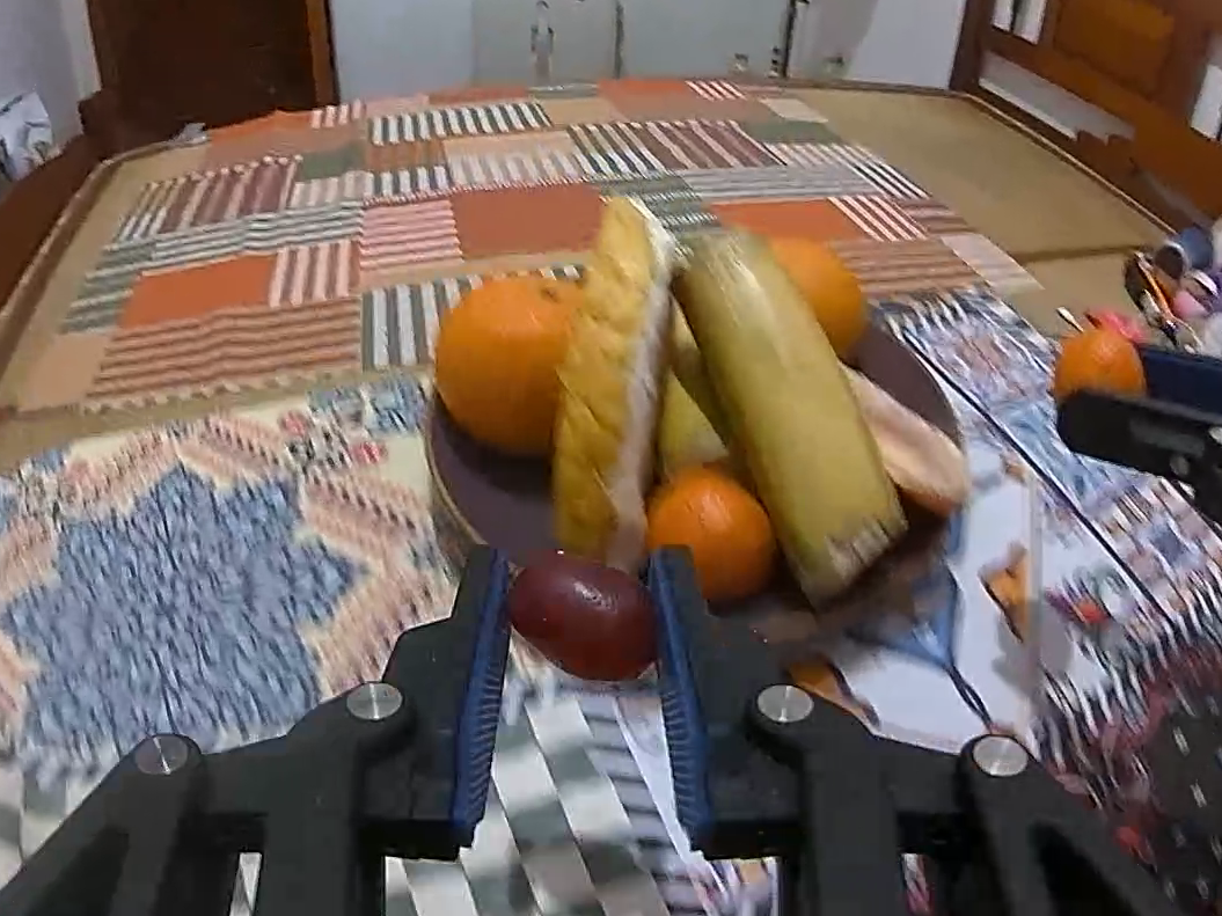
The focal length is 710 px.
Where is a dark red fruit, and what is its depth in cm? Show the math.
Location: (583, 612)
Opposite edges: (565, 672), (604, 565)
Apparent span = √((604 − 565)² + (672 − 565)²) = 114 px
True span ≈ 1.8 cm
Distance from the camera = focal length × true span / apparent span = 710 × 1.8 / 114 = 11.2 cm
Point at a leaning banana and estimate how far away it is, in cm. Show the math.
Location: (785, 410)
Opposite edges: (723, 438), (849, 376)
Apparent span = √((849 − 723)² + (438 − 376)²) = 140 px
True span ≈ 4.1 cm
Distance from the camera = focal length × true span / apparent span = 710 × 4.1 / 140 = 20.8 cm
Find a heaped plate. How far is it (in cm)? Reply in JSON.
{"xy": [466, 476], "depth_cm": 23.2}
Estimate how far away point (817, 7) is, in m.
1.84
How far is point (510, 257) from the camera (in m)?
0.74
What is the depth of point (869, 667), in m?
0.19
